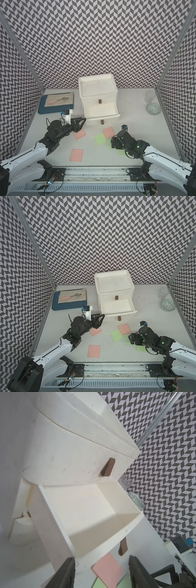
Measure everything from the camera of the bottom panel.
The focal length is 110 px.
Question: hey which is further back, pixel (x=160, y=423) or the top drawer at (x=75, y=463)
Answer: My answer is pixel (x=160, y=423).

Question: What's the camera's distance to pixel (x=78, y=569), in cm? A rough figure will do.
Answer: About 10cm.

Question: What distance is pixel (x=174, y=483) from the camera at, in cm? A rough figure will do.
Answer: Close to 66cm.

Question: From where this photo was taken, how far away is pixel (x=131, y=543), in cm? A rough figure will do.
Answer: About 44cm from the camera.

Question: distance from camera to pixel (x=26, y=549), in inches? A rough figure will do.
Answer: 9in from the camera.

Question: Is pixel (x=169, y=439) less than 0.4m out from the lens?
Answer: No.

